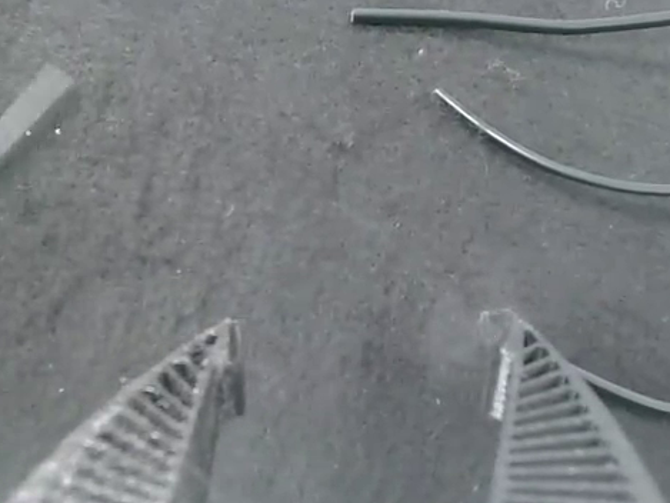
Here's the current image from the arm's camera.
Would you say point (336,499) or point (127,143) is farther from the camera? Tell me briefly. Of point (336,499) and point (127,143), the camera is farther from point (127,143).
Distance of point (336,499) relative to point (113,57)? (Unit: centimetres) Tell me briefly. A straight line from point (113,57) to point (336,499) would be 14.4 cm long.
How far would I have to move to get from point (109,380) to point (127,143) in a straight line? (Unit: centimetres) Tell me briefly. Point (109,380) and point (127,143) sit about 6.9 cm from each other.
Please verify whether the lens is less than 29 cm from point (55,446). yes
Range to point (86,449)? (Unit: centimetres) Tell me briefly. Along the camera's viewing axis, point (86,449) is 9.1 cm out.
